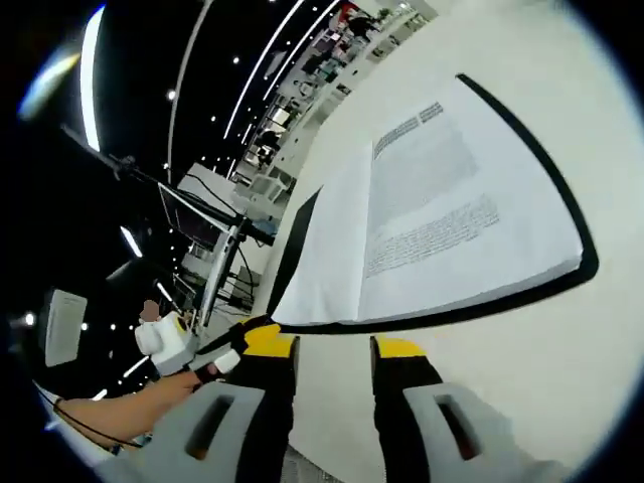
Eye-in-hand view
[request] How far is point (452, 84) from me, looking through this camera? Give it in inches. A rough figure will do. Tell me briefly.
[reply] That's 8 in.
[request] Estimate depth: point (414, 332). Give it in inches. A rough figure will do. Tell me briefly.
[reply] Roughly 6 in from the viewpoint.
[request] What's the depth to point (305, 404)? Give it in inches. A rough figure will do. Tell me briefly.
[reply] Approximately 8 in.
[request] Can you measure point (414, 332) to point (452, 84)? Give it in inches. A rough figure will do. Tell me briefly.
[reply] Best guess: 13 in.
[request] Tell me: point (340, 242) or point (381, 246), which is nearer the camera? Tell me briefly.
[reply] Point (381, 246) is nearer.
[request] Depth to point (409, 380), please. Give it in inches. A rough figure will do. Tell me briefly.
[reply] 3 in.
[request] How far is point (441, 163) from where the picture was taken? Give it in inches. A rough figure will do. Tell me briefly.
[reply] The depth is 7 in.
